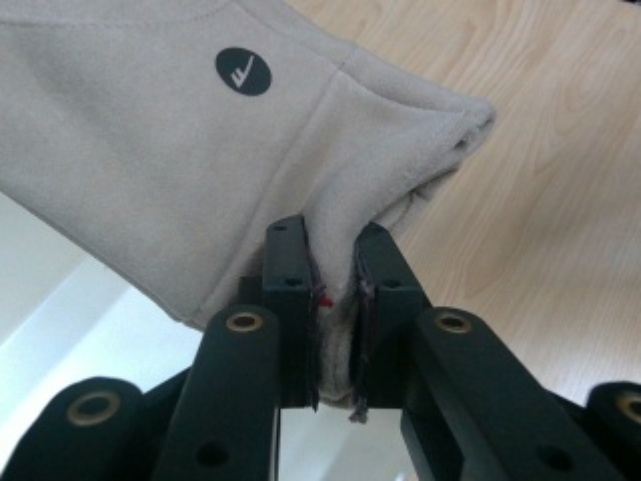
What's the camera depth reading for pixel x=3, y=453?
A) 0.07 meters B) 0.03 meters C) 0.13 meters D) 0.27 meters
D) 0.27 meters
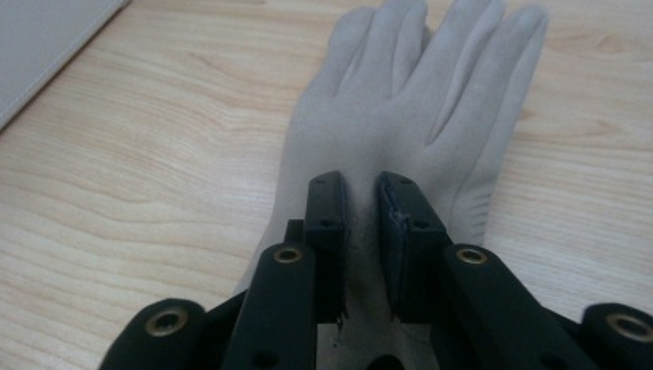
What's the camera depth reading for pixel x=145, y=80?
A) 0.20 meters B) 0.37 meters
A) 0.20 meters
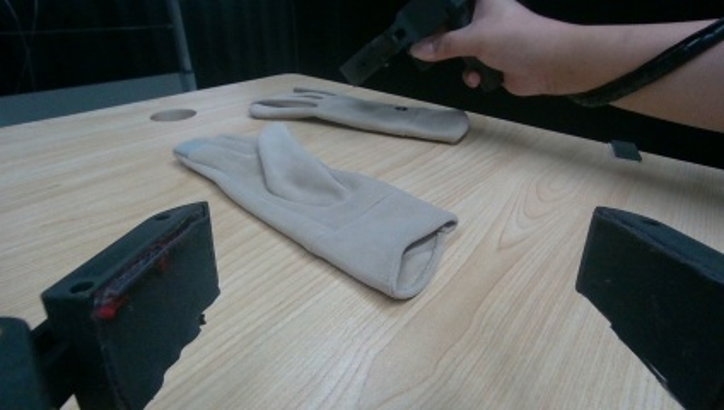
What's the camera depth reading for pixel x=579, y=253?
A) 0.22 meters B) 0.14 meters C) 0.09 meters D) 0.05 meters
A) 0.22 meters
